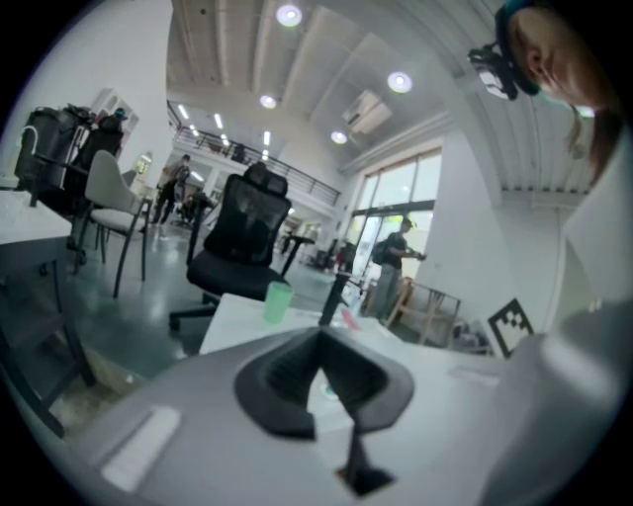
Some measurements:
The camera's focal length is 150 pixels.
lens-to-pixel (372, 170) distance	4.99 m.
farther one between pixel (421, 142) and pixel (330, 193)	Pixel (330, 193).
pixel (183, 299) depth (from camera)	0.87 m.
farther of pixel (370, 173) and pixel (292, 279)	Pixel (370, 173).
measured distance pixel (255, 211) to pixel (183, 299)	0.87 m.
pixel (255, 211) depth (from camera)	0.98 m.
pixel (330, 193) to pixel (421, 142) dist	3.86 m.
